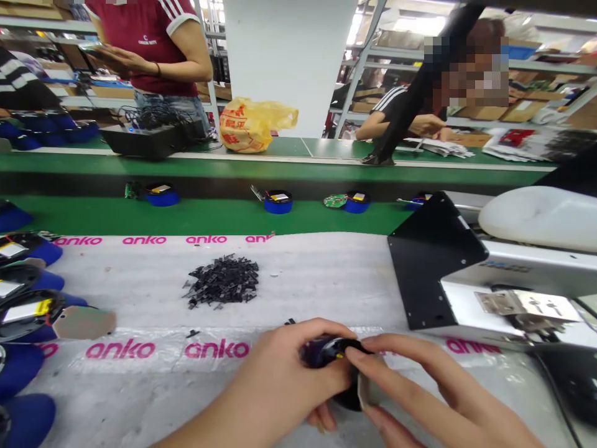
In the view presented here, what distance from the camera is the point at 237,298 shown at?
0.785 ft

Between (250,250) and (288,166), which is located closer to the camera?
(250,250)

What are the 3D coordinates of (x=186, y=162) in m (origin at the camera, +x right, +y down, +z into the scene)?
(-0.355, -0.256, 0.575)

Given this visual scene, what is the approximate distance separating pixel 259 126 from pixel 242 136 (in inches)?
2.50

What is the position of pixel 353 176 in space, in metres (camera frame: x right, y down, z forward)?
(0.190, -0.225, 0.713)

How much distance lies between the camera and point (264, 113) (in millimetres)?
568

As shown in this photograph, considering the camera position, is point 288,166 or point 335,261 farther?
point 288,166

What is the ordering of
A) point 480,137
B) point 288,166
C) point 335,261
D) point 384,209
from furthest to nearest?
point 480,137 → point 288,166 → point 384,209 → point 335,261

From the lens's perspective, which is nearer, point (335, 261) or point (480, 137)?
point (335, 261)

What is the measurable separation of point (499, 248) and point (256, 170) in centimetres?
60.4

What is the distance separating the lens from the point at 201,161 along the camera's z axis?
0.584 metres

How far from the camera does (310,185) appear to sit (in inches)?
29.11

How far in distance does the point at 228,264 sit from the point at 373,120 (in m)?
1.010

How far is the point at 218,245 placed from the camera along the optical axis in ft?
0.989

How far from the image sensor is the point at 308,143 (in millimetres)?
1701

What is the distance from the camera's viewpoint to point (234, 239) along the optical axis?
1.034 ft

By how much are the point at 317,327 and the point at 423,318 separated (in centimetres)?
13.1

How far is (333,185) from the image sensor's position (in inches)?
29.22

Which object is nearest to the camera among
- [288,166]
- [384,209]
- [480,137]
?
[384,209]

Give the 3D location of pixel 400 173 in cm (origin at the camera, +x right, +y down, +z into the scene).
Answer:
(36.9, -24.6, 75.6)

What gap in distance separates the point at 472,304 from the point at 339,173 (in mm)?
587

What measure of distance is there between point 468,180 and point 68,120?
1.451 m

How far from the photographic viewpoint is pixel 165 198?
1.209 feet
